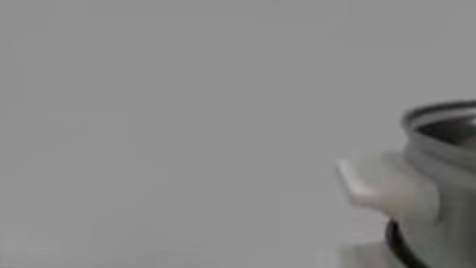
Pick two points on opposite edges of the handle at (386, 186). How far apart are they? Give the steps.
Real span ≈ 4.7 cm
Opposite edges: (343, 186), (436, 186)
Apparent span = 436 - 343 = 93 px
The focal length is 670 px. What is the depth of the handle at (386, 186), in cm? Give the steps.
Depth = focal length × real span / apparent span = 670 × 4.7 / 93 = 33.9 cm
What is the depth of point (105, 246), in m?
0.70
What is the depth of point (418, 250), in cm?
35.7
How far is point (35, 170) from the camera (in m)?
0.68
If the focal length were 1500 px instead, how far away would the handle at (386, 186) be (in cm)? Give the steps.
Depth = focal length × real span / apparent span = 1500 × 4.7 / 93 = 75.8 cm
